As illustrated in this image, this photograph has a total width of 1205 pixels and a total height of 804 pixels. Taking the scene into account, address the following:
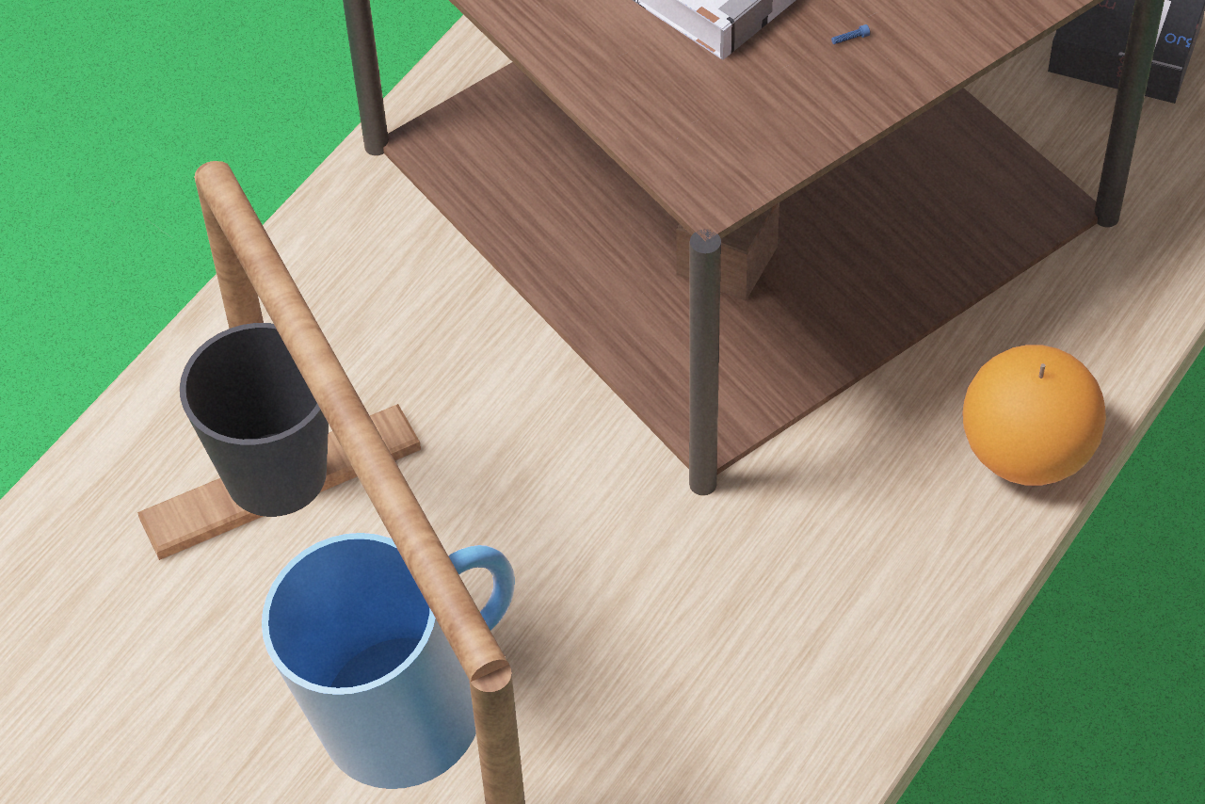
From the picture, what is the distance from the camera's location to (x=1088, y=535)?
221.6 centimetres

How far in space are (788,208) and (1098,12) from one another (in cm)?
24.1

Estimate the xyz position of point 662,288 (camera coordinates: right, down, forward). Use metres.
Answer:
(0.035, -0.067, 1.572)

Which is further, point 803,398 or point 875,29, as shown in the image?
point 803,398

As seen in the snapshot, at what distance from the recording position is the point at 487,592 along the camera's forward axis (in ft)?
4.784

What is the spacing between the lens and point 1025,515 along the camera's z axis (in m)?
1.479

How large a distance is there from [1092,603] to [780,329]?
0.722m

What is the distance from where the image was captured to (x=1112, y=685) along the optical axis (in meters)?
2.131

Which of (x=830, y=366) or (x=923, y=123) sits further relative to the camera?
(x=923, y=123)

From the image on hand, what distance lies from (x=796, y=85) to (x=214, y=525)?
405 mm

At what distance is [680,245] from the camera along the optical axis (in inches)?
61.08

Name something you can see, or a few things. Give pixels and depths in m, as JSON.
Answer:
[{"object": "bolt", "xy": [852, 34], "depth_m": 1.395}, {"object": "mug", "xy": [361, 637], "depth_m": 1.252}]

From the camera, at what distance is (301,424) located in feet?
4.015

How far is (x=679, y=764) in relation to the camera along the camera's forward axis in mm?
1393

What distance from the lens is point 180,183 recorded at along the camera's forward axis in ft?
8.096

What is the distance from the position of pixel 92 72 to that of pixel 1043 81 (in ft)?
3.861

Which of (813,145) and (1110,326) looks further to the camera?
(1110,326)

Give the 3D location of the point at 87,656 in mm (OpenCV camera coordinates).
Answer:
(-280, 138, 1441)
